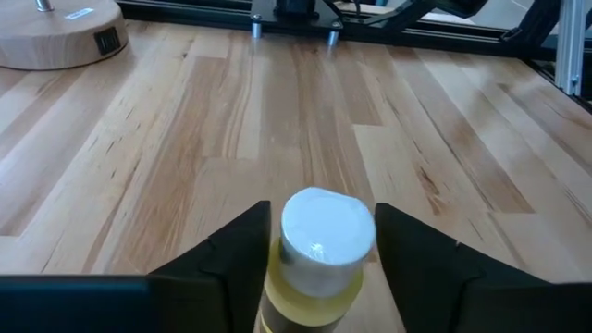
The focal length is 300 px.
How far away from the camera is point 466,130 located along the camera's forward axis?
306 millimetres

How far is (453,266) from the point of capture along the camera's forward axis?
0.063 m

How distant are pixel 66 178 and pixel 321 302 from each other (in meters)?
0.203

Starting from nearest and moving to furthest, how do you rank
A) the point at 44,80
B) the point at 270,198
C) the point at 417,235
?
the point at 417,235
the point at 270,198
the point at 44,80

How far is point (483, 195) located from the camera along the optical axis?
242 mm

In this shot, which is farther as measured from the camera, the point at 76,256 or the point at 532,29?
the point at 532,29

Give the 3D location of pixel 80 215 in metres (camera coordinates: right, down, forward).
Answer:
(-0.136, 0.029, 0.186)

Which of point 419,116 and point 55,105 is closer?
point 55,105

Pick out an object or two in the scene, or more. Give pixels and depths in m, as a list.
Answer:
- little yellow paint pot [317, 254]: 0.080 m

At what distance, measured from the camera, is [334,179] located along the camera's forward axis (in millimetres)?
234

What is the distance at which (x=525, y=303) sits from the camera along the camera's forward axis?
4.5cm

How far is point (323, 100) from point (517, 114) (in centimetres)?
23.1

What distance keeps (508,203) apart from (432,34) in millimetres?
307

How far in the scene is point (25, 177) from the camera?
0.201 meters

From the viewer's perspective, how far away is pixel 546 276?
19.6 cm

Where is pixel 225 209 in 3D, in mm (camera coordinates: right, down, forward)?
(-49, 27, 203)

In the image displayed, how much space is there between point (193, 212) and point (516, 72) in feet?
1.579

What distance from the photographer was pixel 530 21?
17.17 inches
